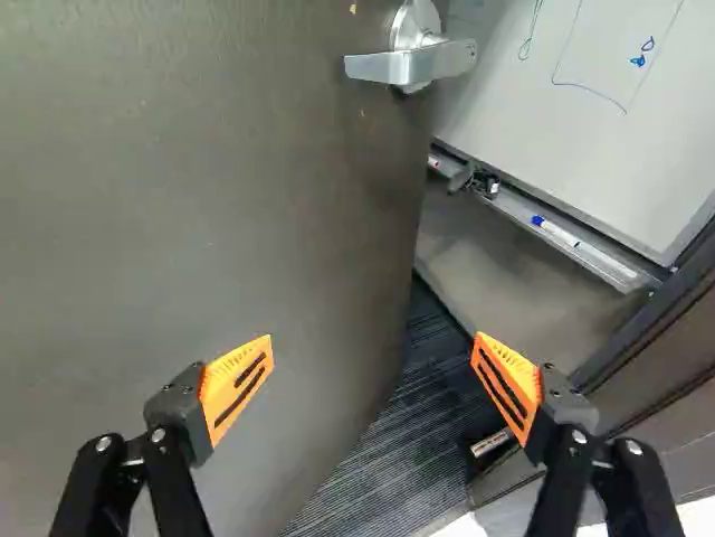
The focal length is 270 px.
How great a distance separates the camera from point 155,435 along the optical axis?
0.100 m

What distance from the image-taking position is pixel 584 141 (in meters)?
0.525

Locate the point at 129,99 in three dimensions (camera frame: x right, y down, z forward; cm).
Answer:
(-14.0, -10.6, 15.2)

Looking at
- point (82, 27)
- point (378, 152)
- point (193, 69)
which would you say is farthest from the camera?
point (378, 152)

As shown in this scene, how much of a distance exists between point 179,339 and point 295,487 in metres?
0.595

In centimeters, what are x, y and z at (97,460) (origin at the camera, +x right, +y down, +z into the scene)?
(-9.6, 6.5, 9.1)

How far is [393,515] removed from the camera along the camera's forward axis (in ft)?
2.458

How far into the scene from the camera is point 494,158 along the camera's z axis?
0.733 metres

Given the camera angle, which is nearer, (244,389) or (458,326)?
(244,389)

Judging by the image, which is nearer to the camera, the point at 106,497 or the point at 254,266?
the point at 106,497

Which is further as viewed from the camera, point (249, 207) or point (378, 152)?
point (378, 152)

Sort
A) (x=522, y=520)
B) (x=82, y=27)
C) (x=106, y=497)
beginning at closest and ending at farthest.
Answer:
(x=106, y=497) < (x=82, y=27) < (x=522, y=520)

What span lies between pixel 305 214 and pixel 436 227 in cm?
110.7

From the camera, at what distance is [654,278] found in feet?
1.578

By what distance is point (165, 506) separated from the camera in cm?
7.9

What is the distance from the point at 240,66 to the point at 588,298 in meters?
0.893

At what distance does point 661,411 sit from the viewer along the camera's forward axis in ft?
0.844

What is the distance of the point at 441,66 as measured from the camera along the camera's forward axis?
239 mm

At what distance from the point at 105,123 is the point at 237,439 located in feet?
1.297

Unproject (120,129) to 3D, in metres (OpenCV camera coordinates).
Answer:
(-0.148, -0.090, 0.155)

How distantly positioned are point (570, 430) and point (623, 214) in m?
0.603

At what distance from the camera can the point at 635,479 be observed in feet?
0.285

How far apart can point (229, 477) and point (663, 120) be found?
2.925 feet
